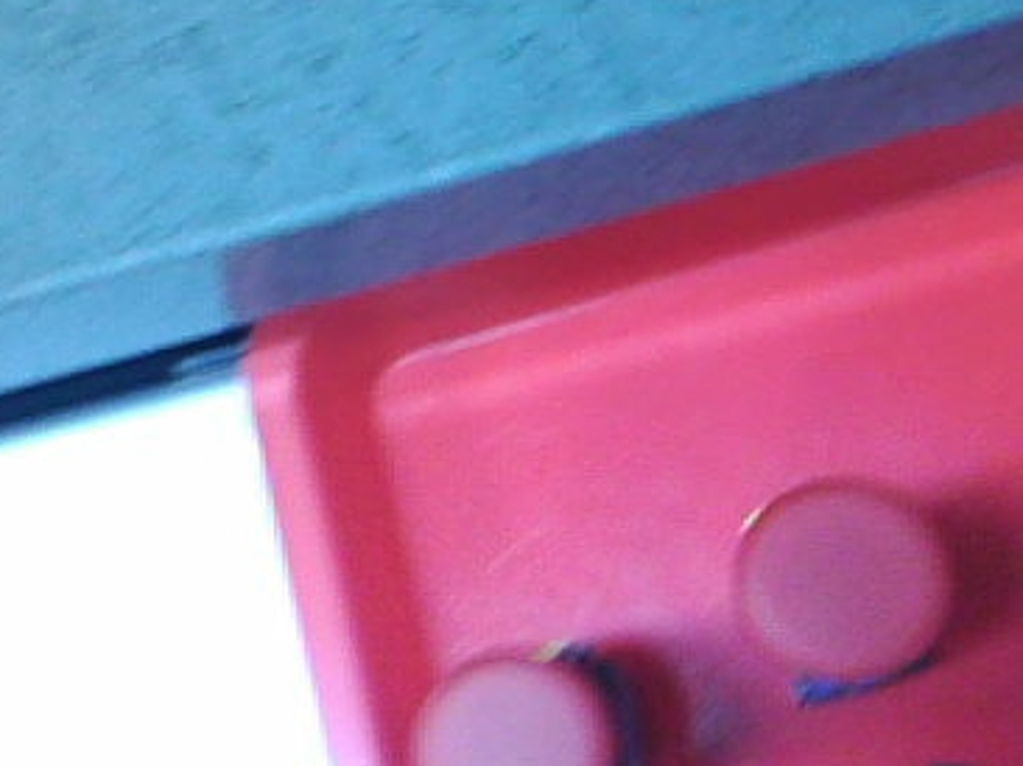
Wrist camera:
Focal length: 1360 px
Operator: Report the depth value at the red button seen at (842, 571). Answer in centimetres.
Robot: Close to 23.6 cm.
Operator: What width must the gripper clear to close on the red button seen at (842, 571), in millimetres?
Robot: Maybe 36 mm.
